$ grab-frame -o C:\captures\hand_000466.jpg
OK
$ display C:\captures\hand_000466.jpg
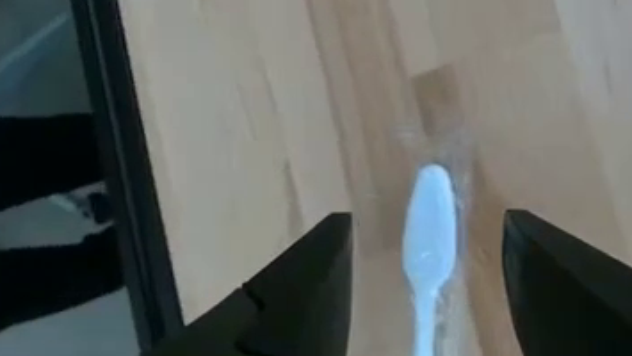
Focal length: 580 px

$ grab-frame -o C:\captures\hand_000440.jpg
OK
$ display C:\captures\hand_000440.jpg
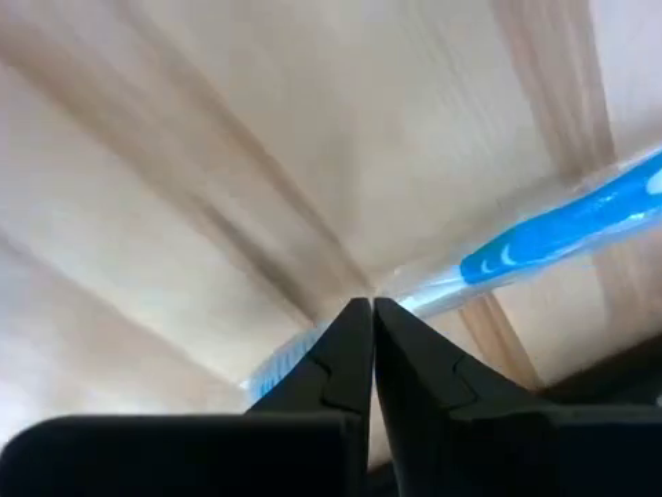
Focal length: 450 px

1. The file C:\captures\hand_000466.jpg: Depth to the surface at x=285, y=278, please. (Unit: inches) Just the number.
3
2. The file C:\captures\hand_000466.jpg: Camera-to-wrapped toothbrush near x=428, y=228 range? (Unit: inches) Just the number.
6
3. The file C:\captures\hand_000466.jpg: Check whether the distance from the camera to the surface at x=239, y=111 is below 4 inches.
no
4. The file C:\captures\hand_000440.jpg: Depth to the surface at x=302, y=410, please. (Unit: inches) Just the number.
2
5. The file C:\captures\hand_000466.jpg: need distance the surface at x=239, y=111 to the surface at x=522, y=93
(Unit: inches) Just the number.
3
